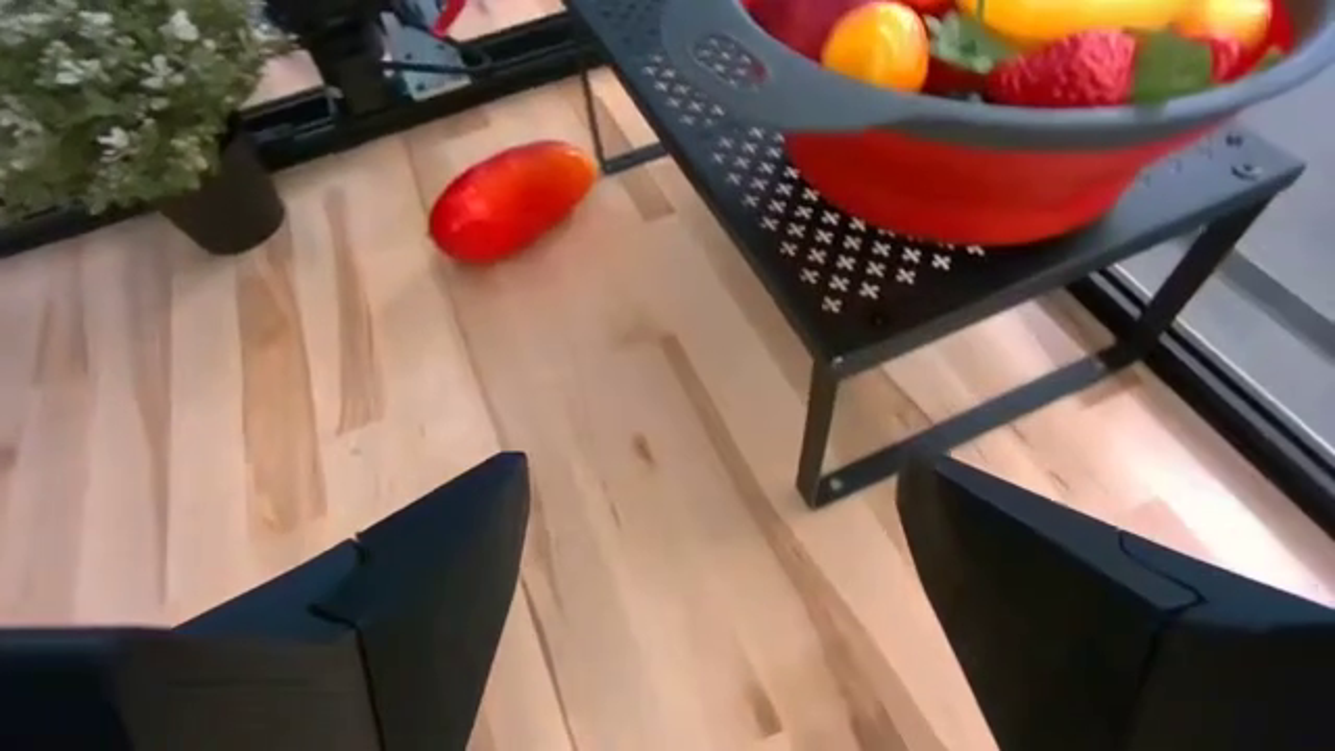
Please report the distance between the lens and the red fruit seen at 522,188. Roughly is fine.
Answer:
I'd say 0.44 meters.
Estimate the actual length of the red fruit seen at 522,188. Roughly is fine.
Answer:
It comes to about 0.11 meters.
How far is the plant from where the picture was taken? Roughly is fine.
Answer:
Maybe 0.36 meters.
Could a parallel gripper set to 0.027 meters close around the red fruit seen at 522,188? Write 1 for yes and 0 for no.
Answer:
0
